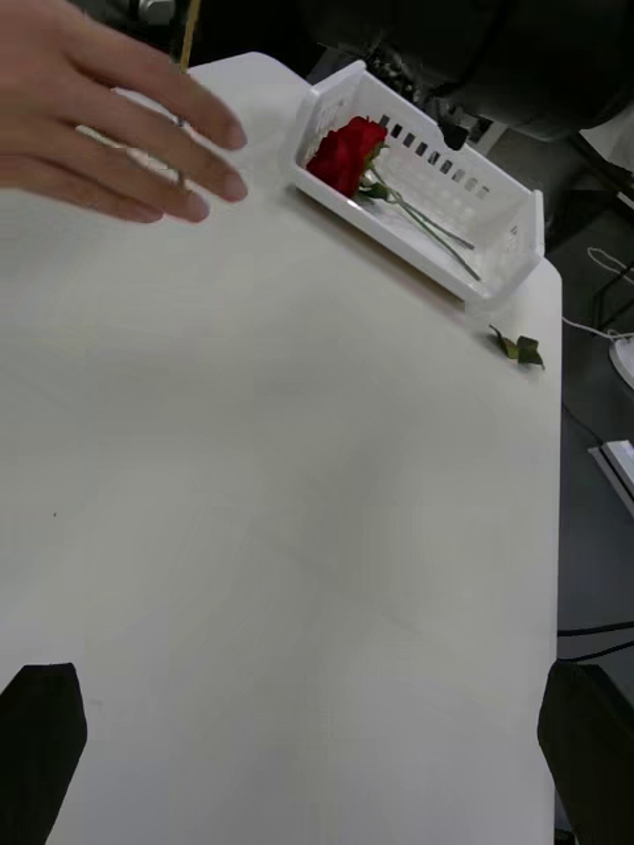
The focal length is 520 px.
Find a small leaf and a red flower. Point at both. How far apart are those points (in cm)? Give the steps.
Small leaf: pixel (519, 349), depth: about 72.6 cm
Red flower: pixel (346, 152), depth: about 68.8 cm
Difference across the image: about 35.6 cm
Depth difference = 72.6 - 68.8 = 3.8 cm
Straight-line distance = sqrt(difference across the image^2 + depth difference^2) = sqrt(35.6^2 + 3.8^2) = 35.8 cm
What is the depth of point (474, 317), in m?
0.749
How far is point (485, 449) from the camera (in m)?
0.579
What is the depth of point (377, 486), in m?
0.472
